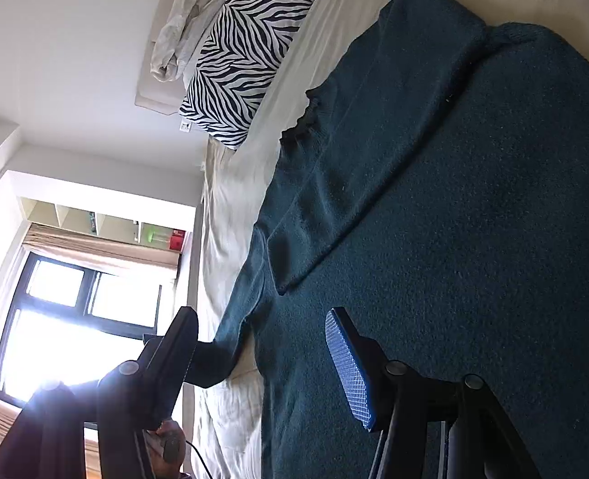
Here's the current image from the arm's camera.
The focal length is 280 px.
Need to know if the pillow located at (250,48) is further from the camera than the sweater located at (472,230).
Yes

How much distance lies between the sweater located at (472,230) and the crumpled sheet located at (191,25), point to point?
97 cm

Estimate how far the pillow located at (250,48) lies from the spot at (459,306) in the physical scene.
73 cm

